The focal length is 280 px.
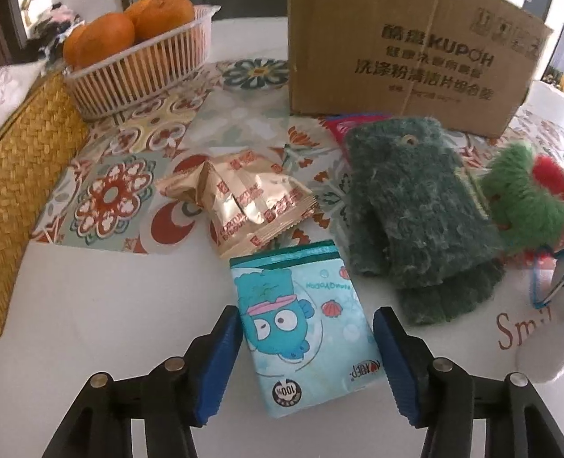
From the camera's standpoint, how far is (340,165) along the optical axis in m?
0.20

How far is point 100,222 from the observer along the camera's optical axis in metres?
0.18

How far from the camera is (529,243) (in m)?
0.12

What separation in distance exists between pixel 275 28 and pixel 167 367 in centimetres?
54.2

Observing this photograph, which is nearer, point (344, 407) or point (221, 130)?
point (344, 407)

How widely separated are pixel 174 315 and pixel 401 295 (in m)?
0.13

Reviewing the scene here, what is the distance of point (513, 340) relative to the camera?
0.12m

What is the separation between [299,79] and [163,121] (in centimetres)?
14.2

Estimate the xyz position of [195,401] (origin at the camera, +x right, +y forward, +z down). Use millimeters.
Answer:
(-26, 63, 48)

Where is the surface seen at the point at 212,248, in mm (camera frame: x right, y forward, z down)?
(-42, 162, 11)

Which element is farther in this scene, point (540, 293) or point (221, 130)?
point (221, 130)

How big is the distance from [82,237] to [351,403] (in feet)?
0.70

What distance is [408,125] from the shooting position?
0.478 ft

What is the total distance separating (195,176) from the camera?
152mm

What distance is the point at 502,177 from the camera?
0.13m

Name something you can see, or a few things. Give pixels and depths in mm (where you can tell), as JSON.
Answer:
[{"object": "brown cardboard box", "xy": [401, 41], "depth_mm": 158}, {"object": "woven straw pouch", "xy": [3, 216]}, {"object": "blue cartoon tissue pack", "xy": [302, 332], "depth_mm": 104}]

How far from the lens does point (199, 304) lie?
143 mm

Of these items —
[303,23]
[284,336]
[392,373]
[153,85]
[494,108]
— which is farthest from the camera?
[153,85]
